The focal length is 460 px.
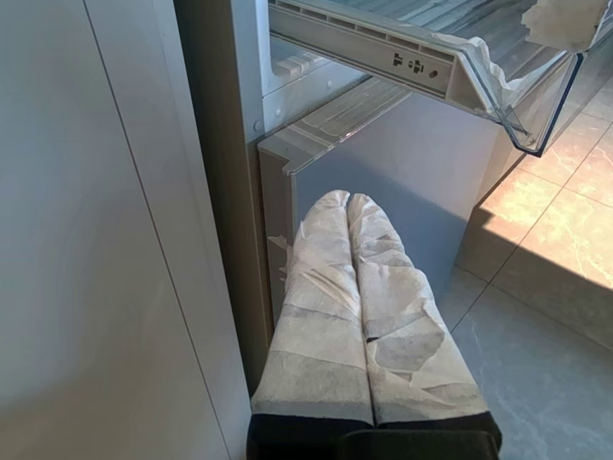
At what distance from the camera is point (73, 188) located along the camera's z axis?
354mm

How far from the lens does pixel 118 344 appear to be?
480mm

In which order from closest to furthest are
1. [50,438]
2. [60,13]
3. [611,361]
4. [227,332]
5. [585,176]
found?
[60,13]
[50,438]
[227,332]
[611,361]
[585,176]

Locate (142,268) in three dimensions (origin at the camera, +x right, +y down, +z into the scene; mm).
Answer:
(-162, 37, 452)

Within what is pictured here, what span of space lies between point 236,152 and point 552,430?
3.319 feet

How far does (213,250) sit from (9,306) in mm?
213

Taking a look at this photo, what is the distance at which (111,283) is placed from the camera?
0.43 metres

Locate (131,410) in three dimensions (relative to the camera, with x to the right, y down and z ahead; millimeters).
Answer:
(-213, 217, 552)

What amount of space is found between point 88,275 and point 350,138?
27.9cm

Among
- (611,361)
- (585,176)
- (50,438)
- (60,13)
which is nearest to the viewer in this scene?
(60,13)

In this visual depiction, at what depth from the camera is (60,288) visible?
38.7cm

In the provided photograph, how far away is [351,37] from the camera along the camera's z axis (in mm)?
400

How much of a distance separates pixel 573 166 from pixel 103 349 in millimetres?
1802

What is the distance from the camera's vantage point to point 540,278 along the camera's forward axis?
136.5cm

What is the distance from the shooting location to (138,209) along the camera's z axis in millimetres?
413

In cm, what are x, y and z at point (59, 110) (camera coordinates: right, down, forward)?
(-17.1, -8.2, 31.7)

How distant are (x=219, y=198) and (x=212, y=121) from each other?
0.10m

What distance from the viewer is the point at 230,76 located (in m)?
0.41

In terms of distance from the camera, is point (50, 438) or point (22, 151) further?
point (50, 438)

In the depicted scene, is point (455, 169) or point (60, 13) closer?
point (60, 13)

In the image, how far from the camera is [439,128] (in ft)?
2.14

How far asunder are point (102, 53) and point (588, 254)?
151.3cm

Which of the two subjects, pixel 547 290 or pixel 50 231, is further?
pixel 547 290
